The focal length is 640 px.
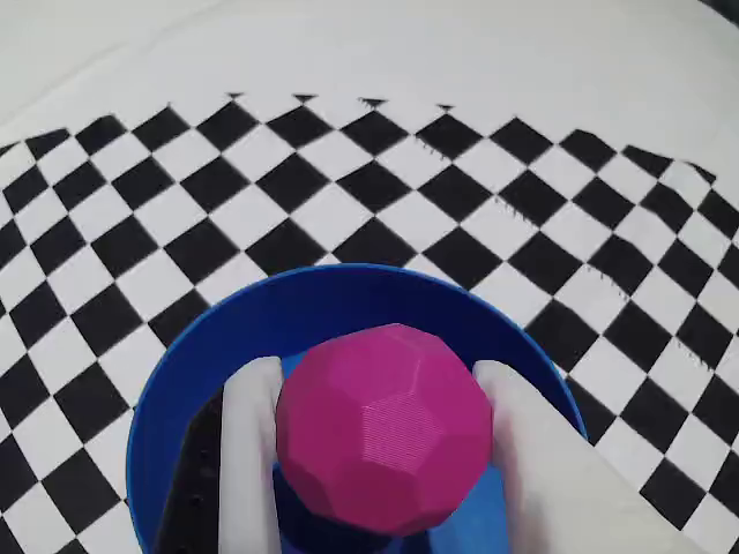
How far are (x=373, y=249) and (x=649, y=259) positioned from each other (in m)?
0.098

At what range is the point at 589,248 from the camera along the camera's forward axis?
0.213 metres

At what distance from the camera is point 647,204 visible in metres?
0.229

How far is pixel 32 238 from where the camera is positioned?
0.190m

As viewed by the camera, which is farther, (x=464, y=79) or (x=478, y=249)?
(x=464, y=79)

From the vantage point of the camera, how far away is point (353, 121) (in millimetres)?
236

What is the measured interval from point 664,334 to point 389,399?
136mm

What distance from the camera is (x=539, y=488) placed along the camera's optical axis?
8.1cm

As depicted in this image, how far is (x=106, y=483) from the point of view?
14.8cm

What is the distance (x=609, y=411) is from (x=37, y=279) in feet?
0.631

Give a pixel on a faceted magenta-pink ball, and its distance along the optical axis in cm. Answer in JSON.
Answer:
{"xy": [386, 431], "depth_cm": 9.0}

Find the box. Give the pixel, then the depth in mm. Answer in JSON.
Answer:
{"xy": [209, 359], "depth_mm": 150}

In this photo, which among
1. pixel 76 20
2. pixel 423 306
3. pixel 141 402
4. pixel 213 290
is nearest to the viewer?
pixel 141 402

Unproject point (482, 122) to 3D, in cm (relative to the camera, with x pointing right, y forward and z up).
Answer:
(2.6, 24.3, 5.9)

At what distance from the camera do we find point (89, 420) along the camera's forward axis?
0.517 feet

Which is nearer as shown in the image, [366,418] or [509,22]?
[366,418]

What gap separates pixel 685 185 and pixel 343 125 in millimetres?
140

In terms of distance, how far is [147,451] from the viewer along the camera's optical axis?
124mm

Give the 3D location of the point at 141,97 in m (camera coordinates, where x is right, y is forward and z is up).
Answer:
(-0.116, 0.235, 0.074)
